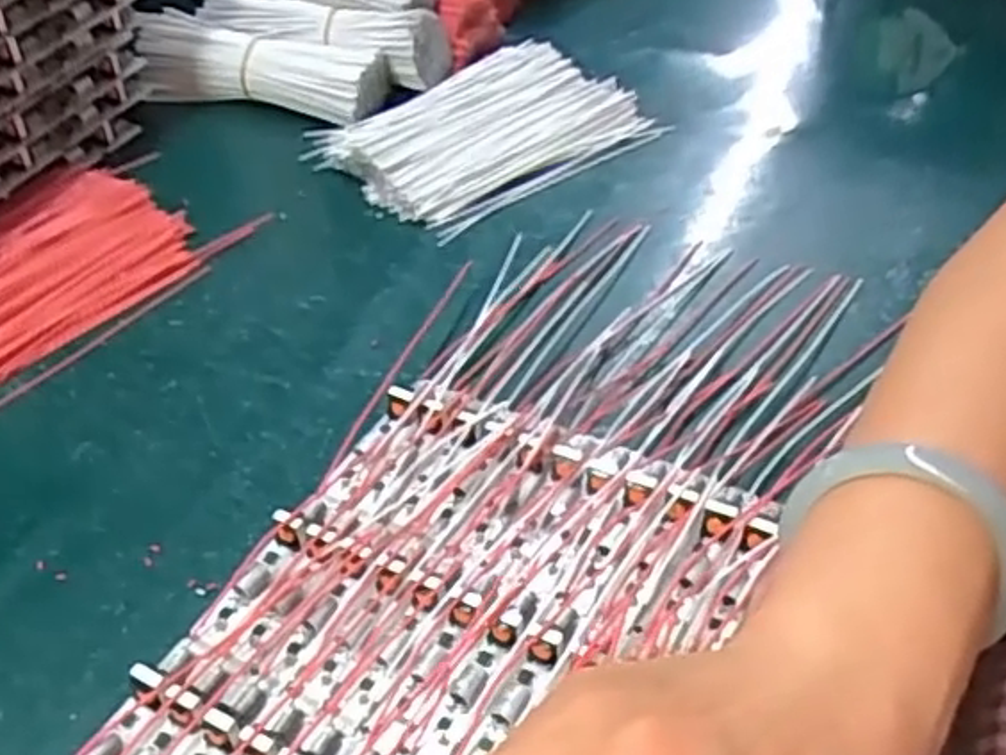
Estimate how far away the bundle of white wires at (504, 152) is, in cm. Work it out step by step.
Edge pixels: (306, 157), (659, 129)
Actual span ~ 19.1 cm
Span in the image = sqrt((659 - 306)**2 + (157 - 129)**2) = 354 px
Focal length ~ 1010 px
Depth = focal length * actual span / span in the image = 1010 * 19.1 / 354 = 54.5 cm
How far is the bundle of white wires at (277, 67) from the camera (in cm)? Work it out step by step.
Edge pixels: (137, 53), (388, 85)
Actual span ~ 14.4 cm
Span in the image = sqrt((388 - 137)**2 + (85 - 53)**2) = 253 px
Depth = focal length * actual span / span in the image = 1010 * 14.4 / 253 = 57.5 cm
